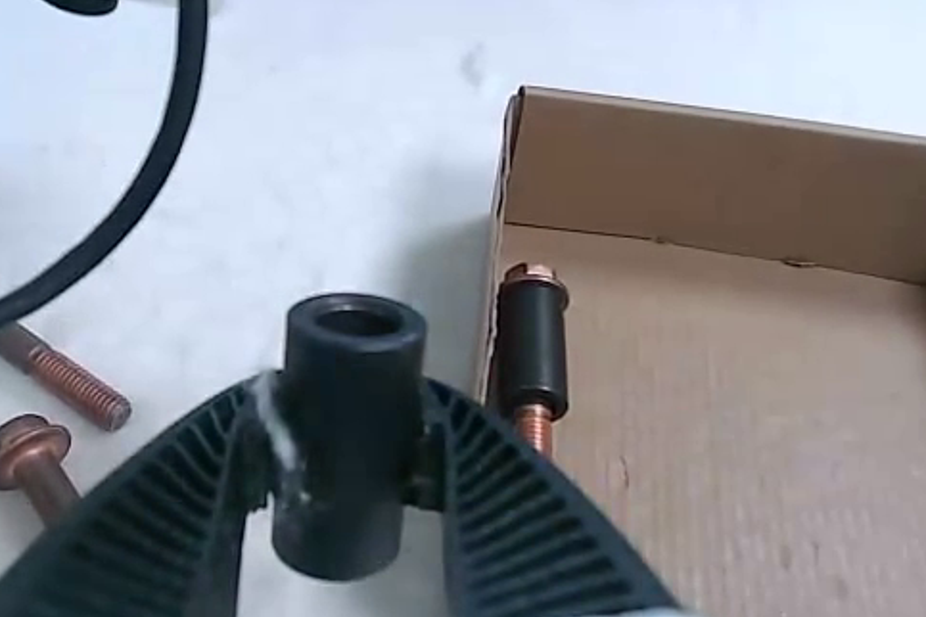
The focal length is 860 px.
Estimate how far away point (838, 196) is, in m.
0.30
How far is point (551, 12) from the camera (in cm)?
44.8
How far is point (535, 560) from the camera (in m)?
0.09
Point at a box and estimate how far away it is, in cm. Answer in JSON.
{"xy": [712, 171], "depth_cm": 30.1}
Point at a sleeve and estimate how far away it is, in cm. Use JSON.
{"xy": [351, 374], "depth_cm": 11.6}
